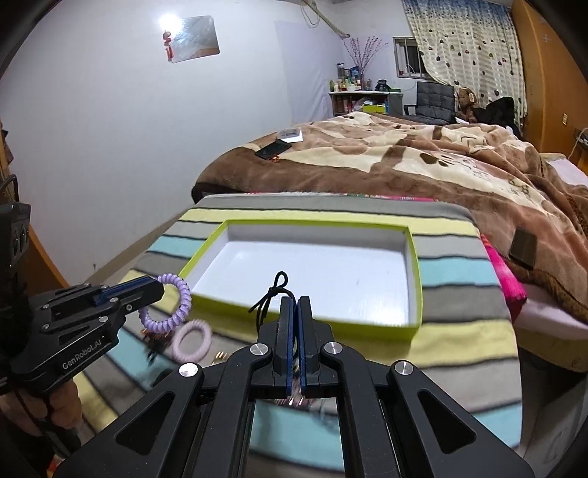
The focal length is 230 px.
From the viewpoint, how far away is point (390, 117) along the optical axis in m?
1.373

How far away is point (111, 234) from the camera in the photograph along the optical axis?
115.5 centimetres

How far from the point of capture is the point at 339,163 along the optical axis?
0.736 m

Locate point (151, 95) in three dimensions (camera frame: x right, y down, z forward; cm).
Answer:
(-90.3, -97.1, 99.8)

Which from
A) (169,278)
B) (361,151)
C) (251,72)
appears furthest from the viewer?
(251,72)

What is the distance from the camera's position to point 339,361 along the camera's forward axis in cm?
6.9

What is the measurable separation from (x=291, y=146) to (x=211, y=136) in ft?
2.869

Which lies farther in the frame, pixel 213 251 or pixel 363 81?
pixel 363 81

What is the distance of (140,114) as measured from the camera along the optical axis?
1.004 m

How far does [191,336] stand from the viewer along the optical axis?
0.748 feet

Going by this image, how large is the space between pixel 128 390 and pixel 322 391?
9.90 inches

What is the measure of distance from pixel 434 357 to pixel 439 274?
4.46 inches

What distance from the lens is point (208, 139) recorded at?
4.709 feet

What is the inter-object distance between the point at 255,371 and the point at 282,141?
3.336ft

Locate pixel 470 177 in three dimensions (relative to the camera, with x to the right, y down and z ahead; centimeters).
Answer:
(57.2, -22.3, 53.5)

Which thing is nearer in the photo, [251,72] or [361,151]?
[361,151]

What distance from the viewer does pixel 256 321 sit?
22.6 cm

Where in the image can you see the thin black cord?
(272, 292)
